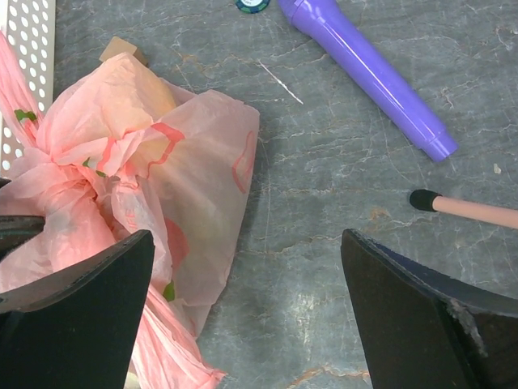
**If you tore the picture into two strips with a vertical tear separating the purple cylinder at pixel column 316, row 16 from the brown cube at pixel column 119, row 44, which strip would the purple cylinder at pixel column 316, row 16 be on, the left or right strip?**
right

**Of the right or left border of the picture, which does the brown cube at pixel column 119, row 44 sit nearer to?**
left

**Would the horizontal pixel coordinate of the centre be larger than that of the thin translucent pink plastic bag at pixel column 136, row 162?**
yes

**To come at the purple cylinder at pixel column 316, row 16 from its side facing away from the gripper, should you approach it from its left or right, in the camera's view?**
right

